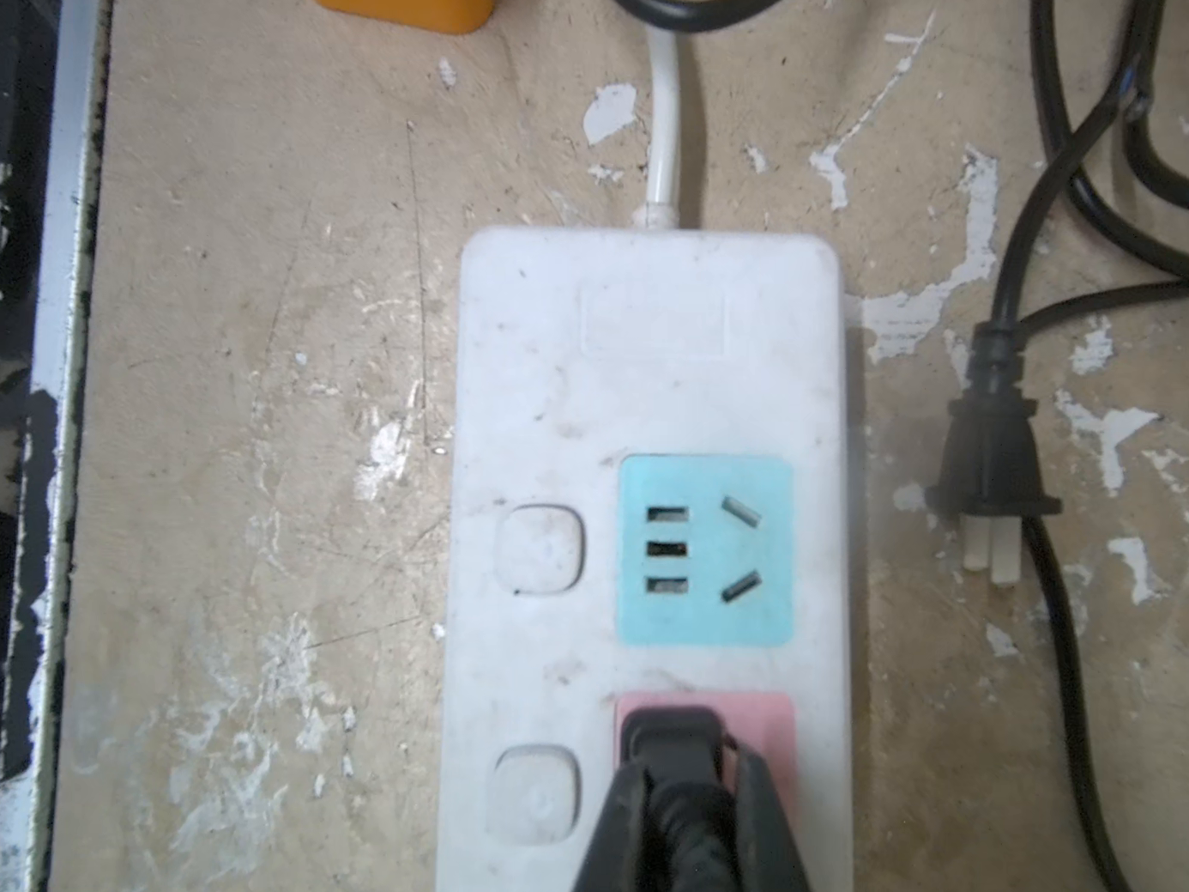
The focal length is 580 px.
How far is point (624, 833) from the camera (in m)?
0.076
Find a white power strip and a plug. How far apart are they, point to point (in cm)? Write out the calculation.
White power strip: at (647, 500), depth ≈ 11.0 cm
Plug: at (990, 488), depth ≈ 12.0 cm
Difference in the image plane ≈ 7.1 cm
Depth difference = 12.0 - 11.0 = 1.0 cm
Distance = sqrt(difference in the image plane^2 + depth difference^2) = sqrt(7.1^2 + 1.0^2) = 7.2 cm
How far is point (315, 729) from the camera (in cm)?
13.4
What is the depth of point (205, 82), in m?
0.146
